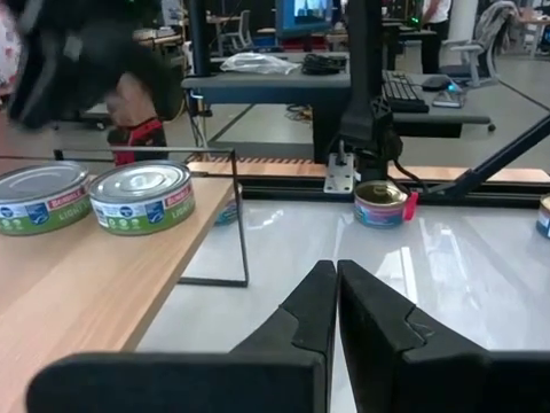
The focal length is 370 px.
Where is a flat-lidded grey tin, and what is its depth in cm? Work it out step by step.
Position in the image: (142, 199)
Opposite edges: (93, 206), (191, 189)
Size in the image = √((191 - 93)² + (206 - 189)²) = 99 px
Actual size ≈ 7.6 cm
Distance = focal length · actual size / size in the image = 370 · 7.6 / 99 = 28.4 cm
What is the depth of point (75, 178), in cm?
32.1
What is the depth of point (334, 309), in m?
0.076
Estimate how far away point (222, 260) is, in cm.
52.0
